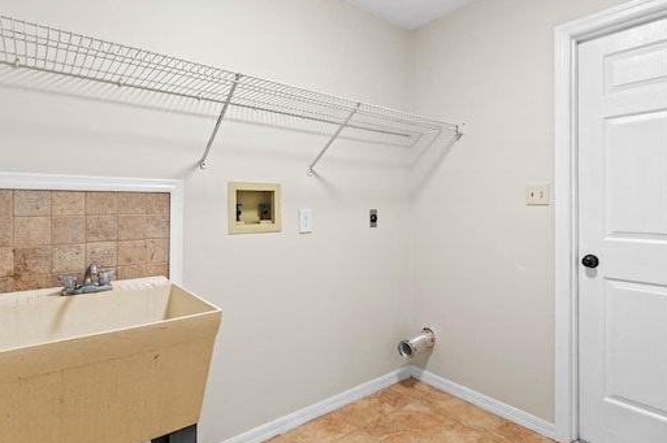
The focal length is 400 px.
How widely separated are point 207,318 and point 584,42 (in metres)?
2.00

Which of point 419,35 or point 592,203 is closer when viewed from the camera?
point 592,203

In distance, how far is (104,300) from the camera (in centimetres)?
140

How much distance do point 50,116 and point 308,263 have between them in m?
1.27

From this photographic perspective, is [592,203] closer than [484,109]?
Yes

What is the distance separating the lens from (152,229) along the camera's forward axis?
160cm

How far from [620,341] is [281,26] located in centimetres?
215

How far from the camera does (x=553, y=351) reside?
1934 mm

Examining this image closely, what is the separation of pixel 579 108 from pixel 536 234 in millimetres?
630

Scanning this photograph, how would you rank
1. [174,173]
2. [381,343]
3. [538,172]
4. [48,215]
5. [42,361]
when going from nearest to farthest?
[42,361] → [48,215] → [174,173] → [538,172] → [381,343]

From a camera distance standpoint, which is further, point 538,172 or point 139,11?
point 538,172

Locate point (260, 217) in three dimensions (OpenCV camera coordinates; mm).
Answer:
(-359, -22, 1960)

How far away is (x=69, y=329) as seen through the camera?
4.43 feet

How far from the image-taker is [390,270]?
2511 mm

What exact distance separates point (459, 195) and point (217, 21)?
156 cm

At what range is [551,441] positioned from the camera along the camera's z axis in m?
1.92

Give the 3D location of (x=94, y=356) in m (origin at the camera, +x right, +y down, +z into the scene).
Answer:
(-0.57, 0.32, 0.97)

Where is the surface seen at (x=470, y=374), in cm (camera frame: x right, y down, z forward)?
(78, 87, 230)

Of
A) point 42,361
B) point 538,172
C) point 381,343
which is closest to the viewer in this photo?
point 42,361

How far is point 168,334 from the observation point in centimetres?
106

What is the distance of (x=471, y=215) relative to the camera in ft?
7.37

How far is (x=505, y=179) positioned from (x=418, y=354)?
4.07ft

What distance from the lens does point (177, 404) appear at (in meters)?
1.14
